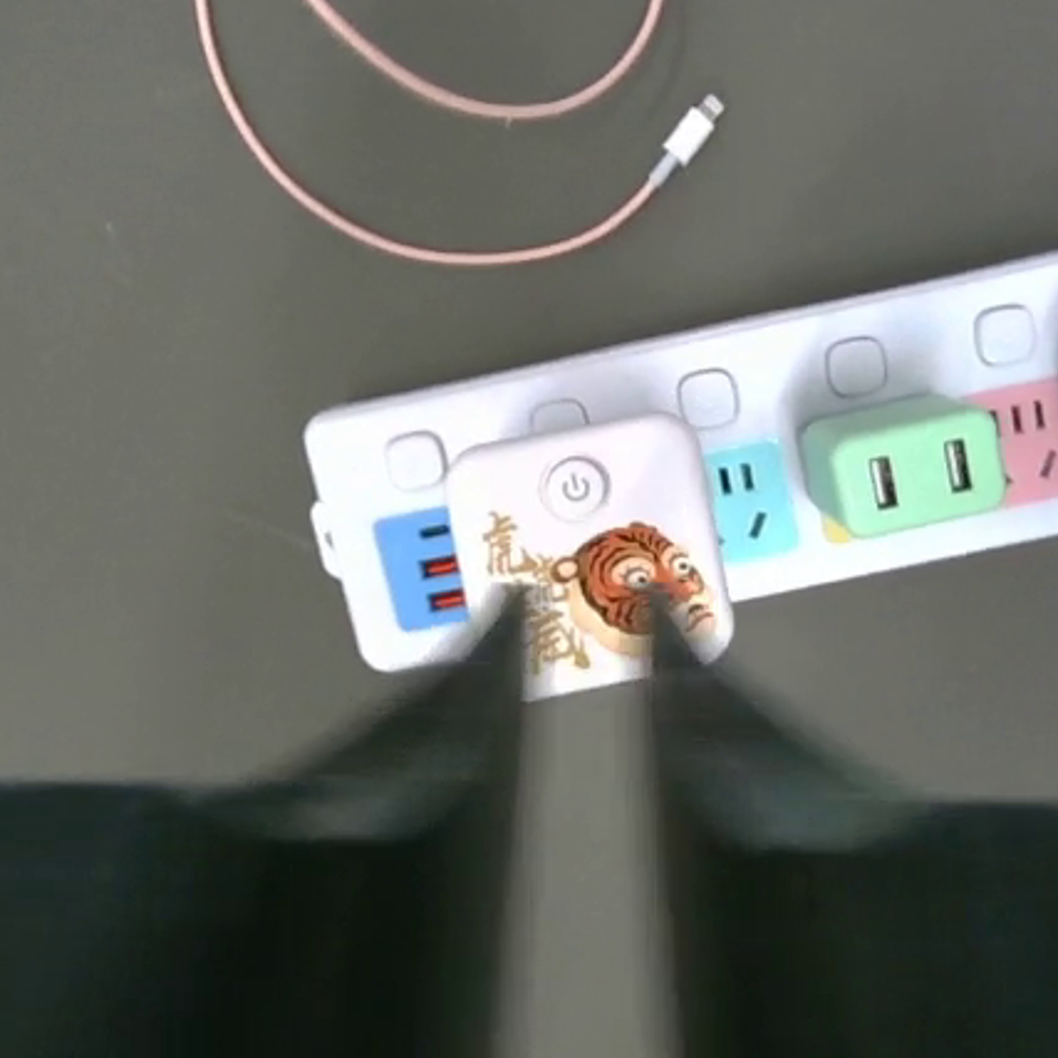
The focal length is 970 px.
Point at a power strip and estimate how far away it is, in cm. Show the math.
Position in the image: (987, 338)
Edge pixels: (824, 305), (882, 571)
Size in the image = √((882 - 824)² + (571 - 305)²) = 272 px
Physical size ≈ 7.7 cm
Depth = focal length × physical size / size in the image = 970 × 7.7 / 272 = 27.5 cm
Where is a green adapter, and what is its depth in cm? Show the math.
Position in the image: (898, 464)
Edge pixels: (809, 486), (998, 443)
Size in the image = √((998 - 809)² + (486 - 443)²) = 194 px
Physical size ≈ 4.5 cm
Depth = focal length × physical size / size in the image = 970 × 4.5 / 194 = 22.5 cm
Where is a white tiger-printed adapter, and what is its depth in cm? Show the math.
Position in the image: (590, 514)
Edge pixels: (565, 432), (612, 683)
Size in the image = √((612 - 565)² + (683 - 432)²) = 255 px
Physical size ≈ 5.5 cm
Depth = focal length × physical size / size in the image = 970 × 5.5 / 255 = 20.9 cm
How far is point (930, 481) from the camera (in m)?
0.228
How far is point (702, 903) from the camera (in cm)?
6.2
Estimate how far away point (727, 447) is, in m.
0.270
